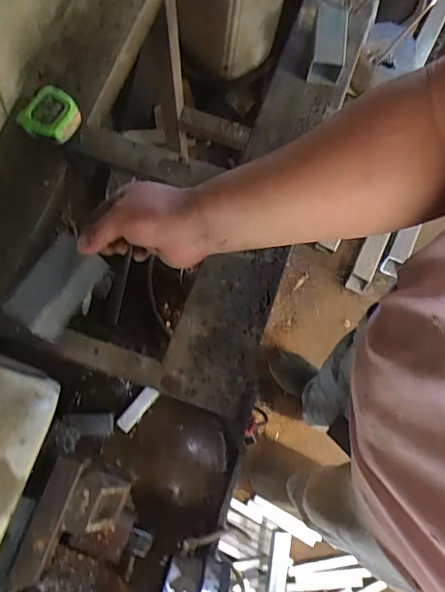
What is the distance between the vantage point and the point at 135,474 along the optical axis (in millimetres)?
662

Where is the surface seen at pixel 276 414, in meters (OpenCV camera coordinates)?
(0.151, 0.329, 1.312)

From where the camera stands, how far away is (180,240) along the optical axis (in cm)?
44.2

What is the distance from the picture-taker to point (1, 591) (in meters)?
0.424

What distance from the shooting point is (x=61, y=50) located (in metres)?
0.612

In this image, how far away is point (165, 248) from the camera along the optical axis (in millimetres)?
452

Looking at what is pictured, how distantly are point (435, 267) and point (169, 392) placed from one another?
12.30 inches

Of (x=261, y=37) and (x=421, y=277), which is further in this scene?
(x=261, y=37)

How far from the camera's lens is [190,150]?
1.354m

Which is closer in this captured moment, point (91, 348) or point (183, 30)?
point (91, 348)

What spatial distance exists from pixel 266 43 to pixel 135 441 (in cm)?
122.3

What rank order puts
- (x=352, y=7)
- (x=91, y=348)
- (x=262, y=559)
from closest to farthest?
(x=91, y=348), (x=352, y=7), (x=262, y=559)

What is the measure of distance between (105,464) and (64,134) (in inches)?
17.40

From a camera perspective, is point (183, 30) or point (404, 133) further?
point (183, 30)

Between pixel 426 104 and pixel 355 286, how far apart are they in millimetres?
1069

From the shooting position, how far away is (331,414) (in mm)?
1097

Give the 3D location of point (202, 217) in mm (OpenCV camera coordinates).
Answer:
(-18, -70, 424)

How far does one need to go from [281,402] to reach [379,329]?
0.941 meters

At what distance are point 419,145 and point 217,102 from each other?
126.8 centimetres

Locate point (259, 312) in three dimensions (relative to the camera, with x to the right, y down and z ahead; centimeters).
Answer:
(4.2, 1.9, 54.6)

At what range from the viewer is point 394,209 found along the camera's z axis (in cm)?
38.5

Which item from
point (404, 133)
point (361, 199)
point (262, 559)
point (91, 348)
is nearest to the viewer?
point (404, 133)

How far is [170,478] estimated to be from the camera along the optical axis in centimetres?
66.8
